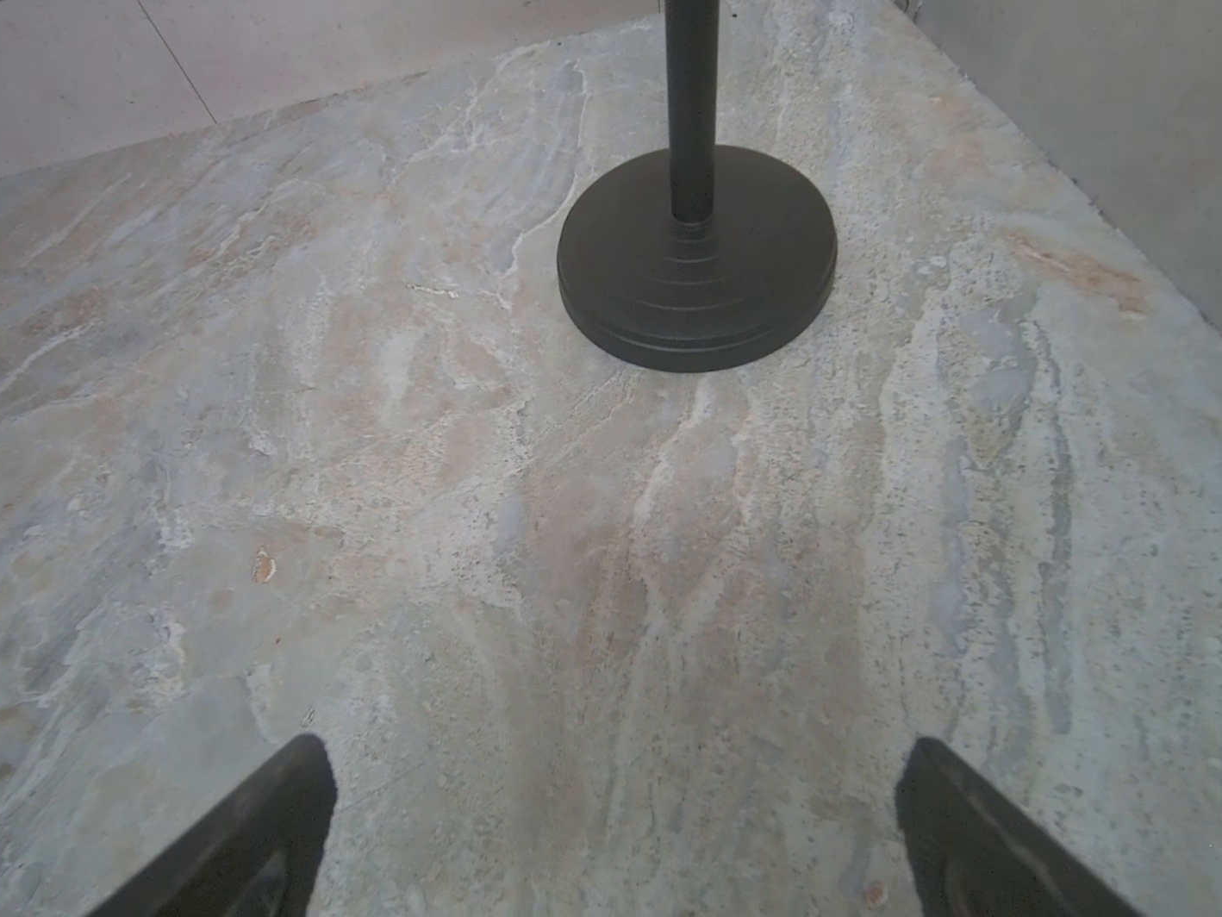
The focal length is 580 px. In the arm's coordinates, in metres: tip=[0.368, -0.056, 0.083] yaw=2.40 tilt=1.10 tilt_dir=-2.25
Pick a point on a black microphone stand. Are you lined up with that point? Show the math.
Black microphone stand: pixel (695, 267)
Spot straight below the gripper: (648, 807)
Offset right in the picture ≈ 0.026 m
Offset up in the picture ≈ 0.163 m
Picture right, in the arm's axes = (cos(yaw), sin(yaw)) = (cos(2.40), sin(2.40)) = (-0.737, 0.675)
Picture up, in the arm's axes = (-sin(yaw), cos(yaw)) = (-0.675, -0.737)
Move = offset right × picture right + offset up × picture up = 0.026 × (-0.737, 0.675) + 0.163 × (-0.675, -0.737) = (-0.129, -0.103) m
New position = tip + move = (0.368, -0.056) + (-0.129, -0.103) = (0.239, -0.159) m
Distance to move = √((-0.129)² + (-0.103)²) = 0.165 m
Lined up (within 0.02 m)? 0.165 ≥ 0.02, so no
